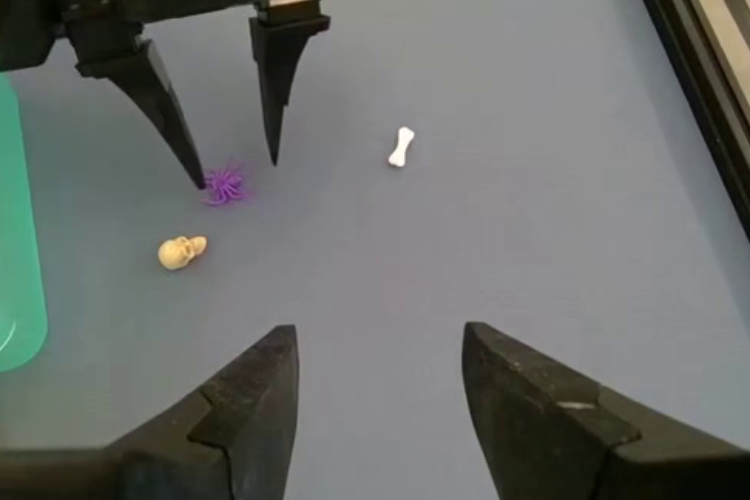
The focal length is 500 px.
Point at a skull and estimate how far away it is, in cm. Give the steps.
Position in the image: (181, 250)
Opposite edges: (157, 254), (204, 250)
Span in pixels = sqrt((204 - 157)**2 + (254 - 250)**2) = 47 px
True span ~ 2.3 cm
Depth = focal length * true span / span in pixels = 500 * 2.3 / 47 = 24.5 cm
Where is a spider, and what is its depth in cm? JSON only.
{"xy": [226, 182], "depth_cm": 28.0}
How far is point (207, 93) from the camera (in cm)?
30.3
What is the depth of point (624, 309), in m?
0.278
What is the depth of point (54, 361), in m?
0.247
